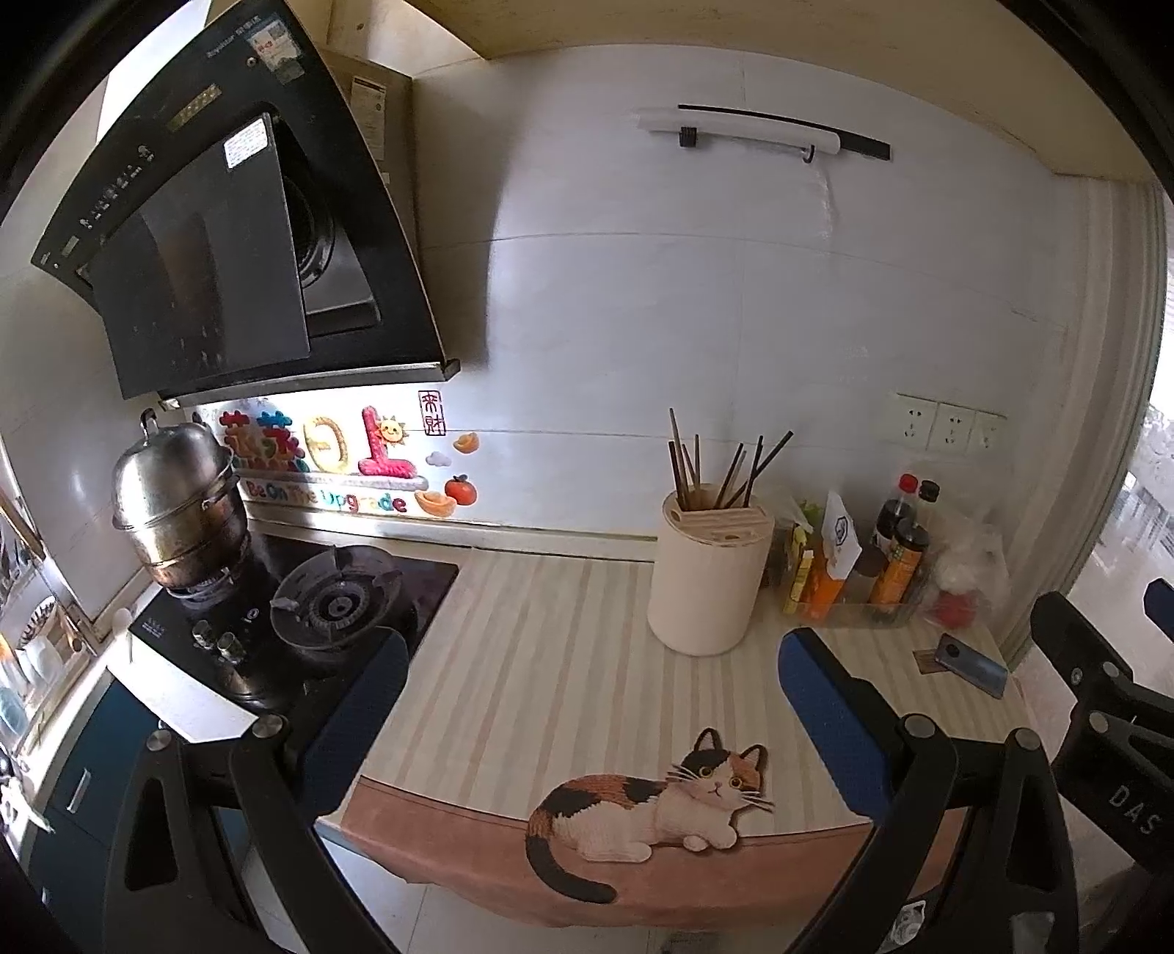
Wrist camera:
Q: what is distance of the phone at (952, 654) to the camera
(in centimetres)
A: About 48.9 cm.
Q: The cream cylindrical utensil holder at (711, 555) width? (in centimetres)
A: About 13.1 cm.
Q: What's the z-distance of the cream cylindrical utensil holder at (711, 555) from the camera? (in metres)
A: About 0.471 m.
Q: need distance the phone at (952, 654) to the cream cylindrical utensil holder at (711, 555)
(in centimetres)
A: About 45.6 cm.
